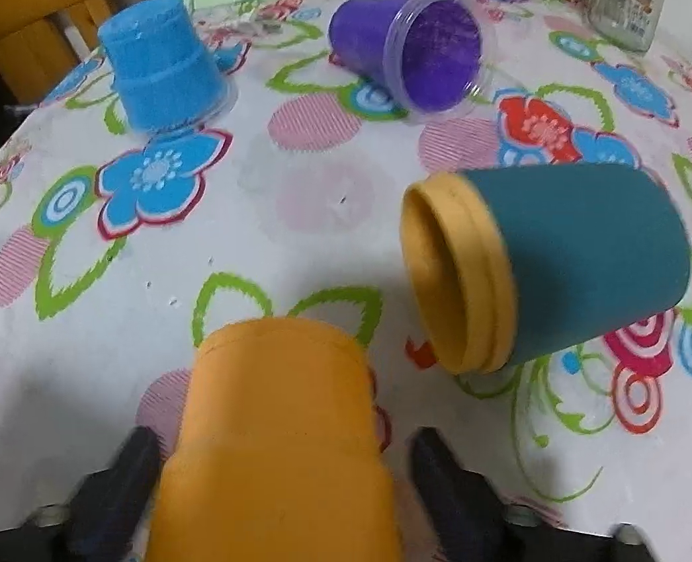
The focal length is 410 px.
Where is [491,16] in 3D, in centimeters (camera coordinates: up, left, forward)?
(24.8, -14.4, 30.4)

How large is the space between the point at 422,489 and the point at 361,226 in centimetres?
11.6

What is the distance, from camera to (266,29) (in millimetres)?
296

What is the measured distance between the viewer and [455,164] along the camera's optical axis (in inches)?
7.78

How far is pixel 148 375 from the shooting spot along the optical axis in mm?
148

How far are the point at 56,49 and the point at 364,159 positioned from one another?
770 millimetres

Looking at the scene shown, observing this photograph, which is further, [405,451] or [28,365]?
[28,365]

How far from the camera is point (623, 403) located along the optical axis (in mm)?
133

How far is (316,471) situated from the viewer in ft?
0.246

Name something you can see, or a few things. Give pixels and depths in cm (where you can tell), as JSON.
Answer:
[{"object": "teal cup", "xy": [560, 272], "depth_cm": 10.5}, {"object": "blue cup", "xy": [163, 67], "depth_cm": 18.9}, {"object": "flowered tablecloth", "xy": [24, 378], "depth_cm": 14.9}, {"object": "purple cup", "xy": [407, 51]}, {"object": "orange cup", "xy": [282, 471], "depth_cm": 7.3}]

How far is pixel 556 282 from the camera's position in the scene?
0.105m

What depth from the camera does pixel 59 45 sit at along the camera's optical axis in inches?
21.47

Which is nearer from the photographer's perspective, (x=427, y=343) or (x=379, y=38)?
(x=427, y=343)

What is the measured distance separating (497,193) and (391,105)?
0.453 feet

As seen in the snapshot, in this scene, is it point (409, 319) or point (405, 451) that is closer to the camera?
point (405, 451)

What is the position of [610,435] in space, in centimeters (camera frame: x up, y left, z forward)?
(-5.5, -10.6, 12.7)

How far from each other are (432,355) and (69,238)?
200 mm

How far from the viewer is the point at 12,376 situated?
0.491 feet
